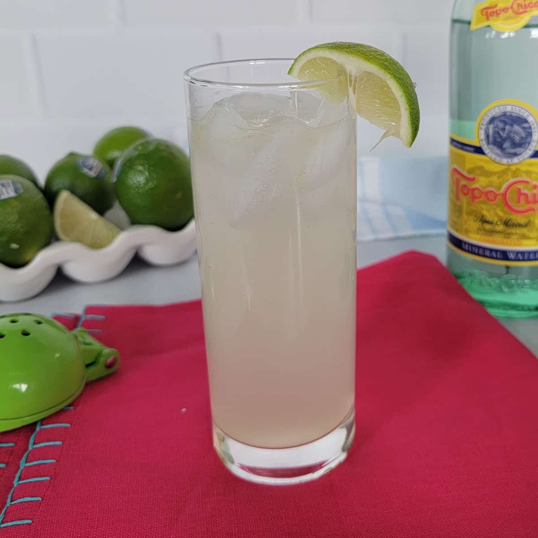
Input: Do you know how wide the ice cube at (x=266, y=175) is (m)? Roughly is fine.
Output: 0.02 metres
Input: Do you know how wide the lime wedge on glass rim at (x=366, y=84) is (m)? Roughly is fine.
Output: 0.02 metres
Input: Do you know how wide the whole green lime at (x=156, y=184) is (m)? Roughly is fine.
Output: 0.06 metres
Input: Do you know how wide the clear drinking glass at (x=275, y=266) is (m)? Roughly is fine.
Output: 0.06 metres
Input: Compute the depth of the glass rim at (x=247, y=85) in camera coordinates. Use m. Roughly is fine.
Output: 0.35 metres
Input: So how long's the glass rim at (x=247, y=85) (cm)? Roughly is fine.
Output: 5 centimetres
